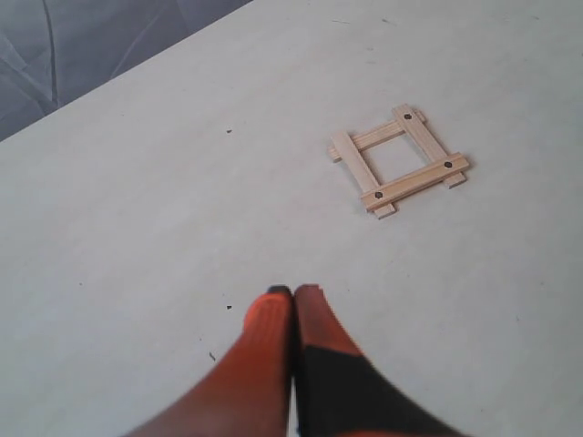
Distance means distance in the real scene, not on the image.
### How distant is the point at (127, 349) from the point at (383, 370)?
21.4 centimetres

### For my depth test, please say which of the point at (383, 370) and the point at (485, 228) is the farther object.
the point at (485, 228)

### farther from camera: the point at (532, 177) than the point at (141, 137)? Yes or no?
no

### Is it the case that the point at (127, 349) lies farther from the camera than the point at (69, 238)? Yes or no?
no

### Does the point at (392, 45) fall at a range of less than 100 centimetres from the camera? Yes or no?
yes

### Roughly how far is the point at (392, 45) from the point at (532, 177) in the actual scene?
24.2 centimetres

